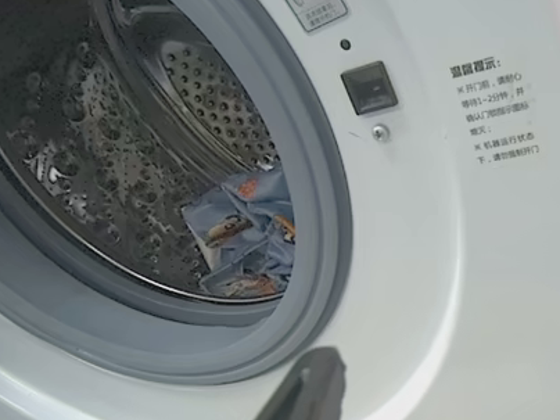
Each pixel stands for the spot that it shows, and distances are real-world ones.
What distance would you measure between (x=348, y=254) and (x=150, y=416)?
0.259 metres

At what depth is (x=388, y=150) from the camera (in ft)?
1.153

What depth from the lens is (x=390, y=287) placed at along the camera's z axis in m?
0.400

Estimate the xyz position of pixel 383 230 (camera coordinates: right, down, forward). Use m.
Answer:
(0.055, 0.012, 0.380)

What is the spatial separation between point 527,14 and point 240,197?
1.170ft

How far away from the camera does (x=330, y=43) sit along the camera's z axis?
13.22 inches

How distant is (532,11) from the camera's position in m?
0.268

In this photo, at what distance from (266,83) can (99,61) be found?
0.501 meters

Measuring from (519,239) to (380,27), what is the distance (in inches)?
4.68

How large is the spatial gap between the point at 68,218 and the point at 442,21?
417 mm

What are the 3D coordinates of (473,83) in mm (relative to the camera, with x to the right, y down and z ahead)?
(82, -55, 293)

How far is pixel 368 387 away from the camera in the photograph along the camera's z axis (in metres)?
0.454

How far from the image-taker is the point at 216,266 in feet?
2.088

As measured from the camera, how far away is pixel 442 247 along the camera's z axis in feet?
1.181

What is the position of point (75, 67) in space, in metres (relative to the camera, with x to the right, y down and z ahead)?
(-0.198, -0.141, 0.789)

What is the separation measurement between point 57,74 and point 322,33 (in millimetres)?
495

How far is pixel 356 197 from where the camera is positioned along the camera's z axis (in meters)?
0.377

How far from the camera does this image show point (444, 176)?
0.334m
